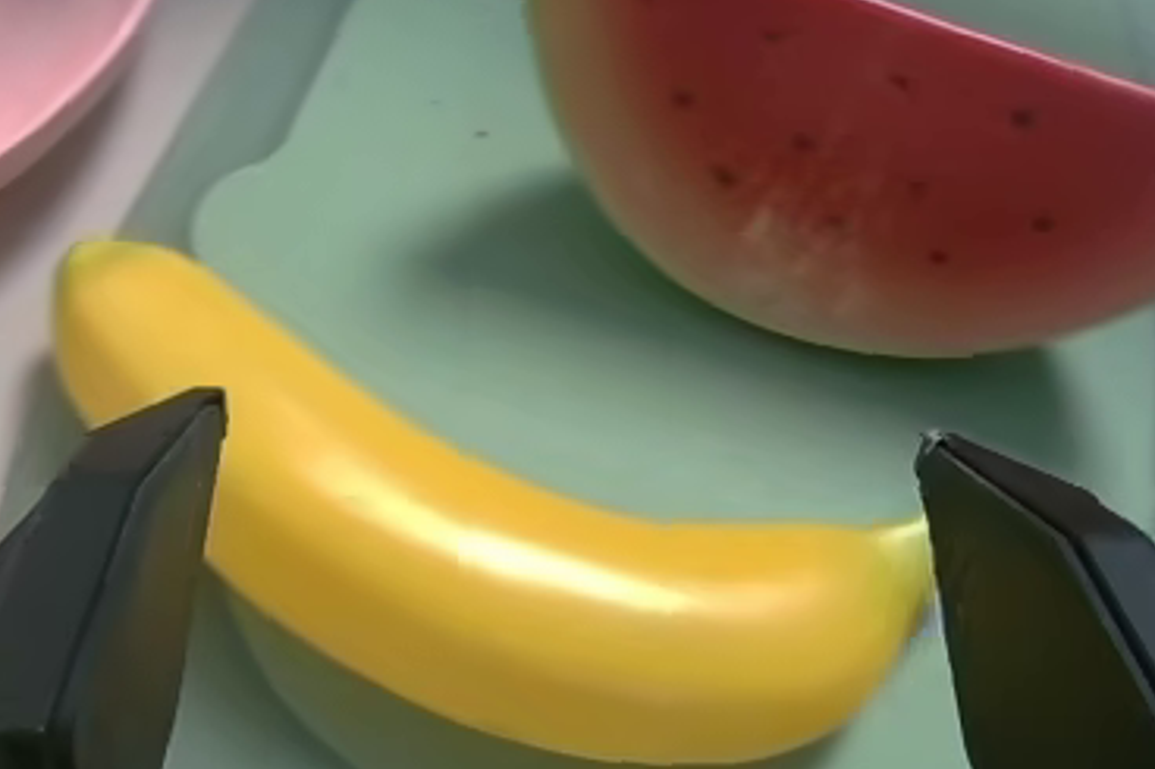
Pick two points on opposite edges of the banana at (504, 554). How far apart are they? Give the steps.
Physical size ≈ 12.9 cm
Edge pixels: (69, 397), (875, 689)
Size in the image = √((875 - 69)² + (689 - 397)²) = 857 px
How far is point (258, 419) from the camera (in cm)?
18.0
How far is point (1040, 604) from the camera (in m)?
0.100
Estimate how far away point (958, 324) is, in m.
0.216
